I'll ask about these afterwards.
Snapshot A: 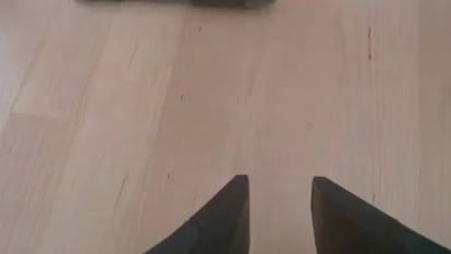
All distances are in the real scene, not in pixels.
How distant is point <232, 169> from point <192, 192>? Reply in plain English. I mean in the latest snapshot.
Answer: Point <192, 192> and point <232, 169> are 0.024 m apart.
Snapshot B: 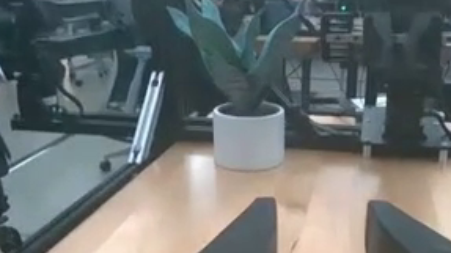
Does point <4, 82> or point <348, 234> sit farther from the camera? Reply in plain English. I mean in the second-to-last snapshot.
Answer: Checking point <4, 82> against point <348, 234>, the farther from the camera turns out to be point <4, 82>.
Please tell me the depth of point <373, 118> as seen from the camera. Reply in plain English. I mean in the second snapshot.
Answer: The camera is separated from point <373, 118> by 0.757 m.
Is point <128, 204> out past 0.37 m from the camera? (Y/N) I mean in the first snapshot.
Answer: N
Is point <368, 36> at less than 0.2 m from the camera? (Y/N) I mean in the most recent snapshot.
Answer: N
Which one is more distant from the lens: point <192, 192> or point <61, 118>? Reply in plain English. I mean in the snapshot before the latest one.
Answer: Ranking point <192, 192> and point <61, 118> by depth, the farther comes out as point <61, 118>.
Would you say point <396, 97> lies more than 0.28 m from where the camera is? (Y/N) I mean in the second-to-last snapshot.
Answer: N
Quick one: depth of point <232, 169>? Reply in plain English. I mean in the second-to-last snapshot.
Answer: The distance from the camera to point <232, 169> is 0.186 m.
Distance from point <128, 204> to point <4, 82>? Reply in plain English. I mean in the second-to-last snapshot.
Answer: As the crow flies, point <4, 82> to point <128, 204> is 0.119 m.
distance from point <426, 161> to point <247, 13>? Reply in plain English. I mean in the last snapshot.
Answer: Measured point to point, point <426, 161> and point <247, 13> are 0.329 m apart.
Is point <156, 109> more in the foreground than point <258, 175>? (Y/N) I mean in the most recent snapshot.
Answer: N
